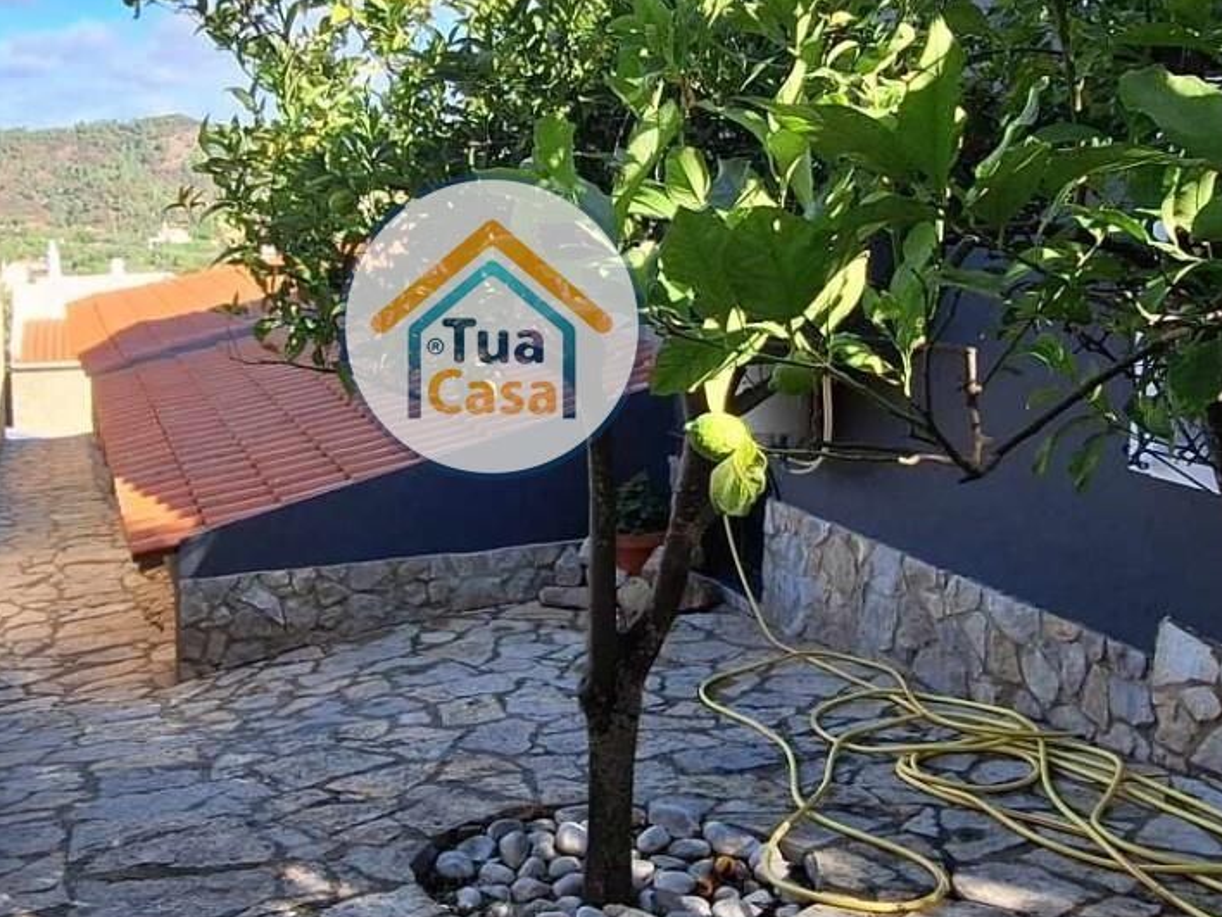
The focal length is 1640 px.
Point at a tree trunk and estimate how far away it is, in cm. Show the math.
Location: (625, 658)
Edges: (599, 902), (610, 434)
Span in pixels = sqrt((610 - 599)**2 + (902 - 434)**2) = 468 px
True span ~ 93.9 cm
Distance from the camera = focal length * true span / span in pixels = 1640 * 93.9 / 468 = 329.1 cm
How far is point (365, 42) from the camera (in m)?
3.955
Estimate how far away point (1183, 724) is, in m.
3.936
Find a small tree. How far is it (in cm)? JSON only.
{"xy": [473, 109], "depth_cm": 372.7}
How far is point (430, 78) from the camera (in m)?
3.799
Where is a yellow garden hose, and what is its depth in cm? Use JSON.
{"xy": [1003, 791], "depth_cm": 386.9}
